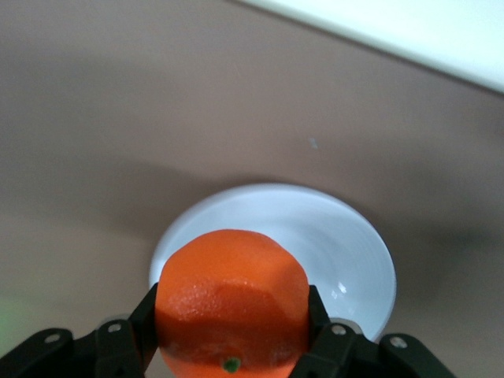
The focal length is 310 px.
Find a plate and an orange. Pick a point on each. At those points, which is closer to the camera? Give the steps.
Plate: pixel (343, 256), depth ≈ 27.9 cm
Orange: pixel (231, 298), depth ≈ 11.5 cm
Depths: 11.5 < 27.9
Closer: orange
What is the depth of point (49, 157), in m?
0.26
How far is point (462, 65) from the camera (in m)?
0.23
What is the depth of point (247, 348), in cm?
11.6
